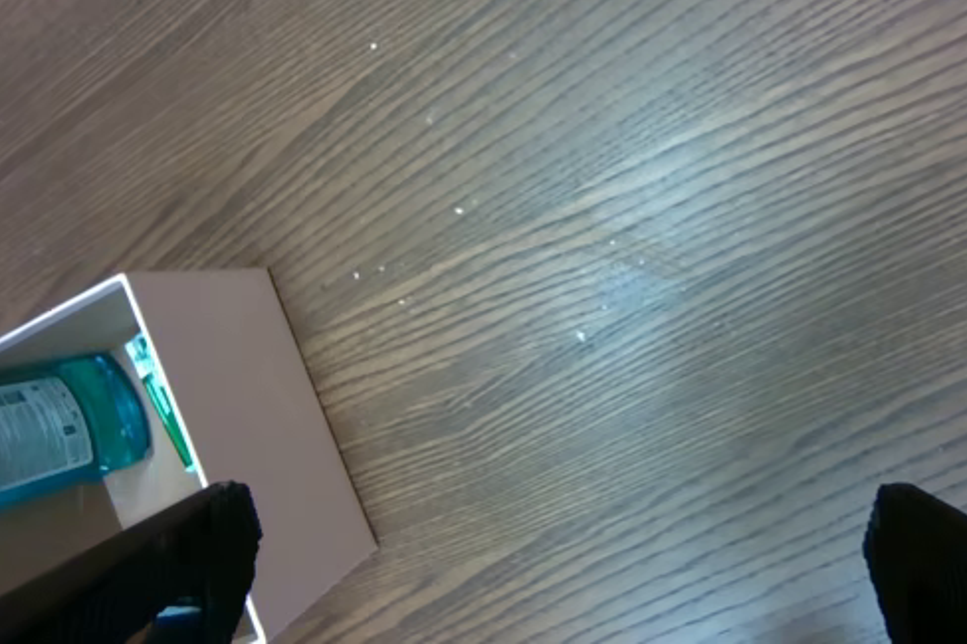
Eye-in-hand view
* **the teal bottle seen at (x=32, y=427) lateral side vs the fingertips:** Left
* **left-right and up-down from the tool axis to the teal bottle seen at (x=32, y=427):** Left by 30 centimetres, then down by 15 centimetres
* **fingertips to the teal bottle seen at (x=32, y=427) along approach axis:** 22 centimetres
